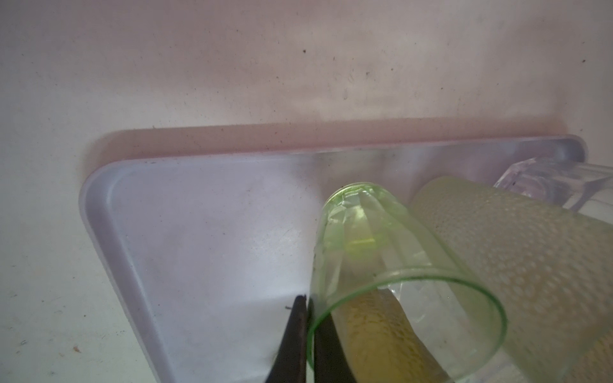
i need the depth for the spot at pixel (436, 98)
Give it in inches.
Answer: 5.9 in
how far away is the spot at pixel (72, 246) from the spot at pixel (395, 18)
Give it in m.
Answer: 0.249 m
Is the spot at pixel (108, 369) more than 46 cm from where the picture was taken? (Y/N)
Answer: N
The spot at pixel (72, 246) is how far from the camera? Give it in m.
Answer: 0.143 m
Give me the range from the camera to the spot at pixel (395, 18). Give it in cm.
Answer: 12.9 cm
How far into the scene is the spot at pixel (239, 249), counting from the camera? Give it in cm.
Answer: 16.6 cm
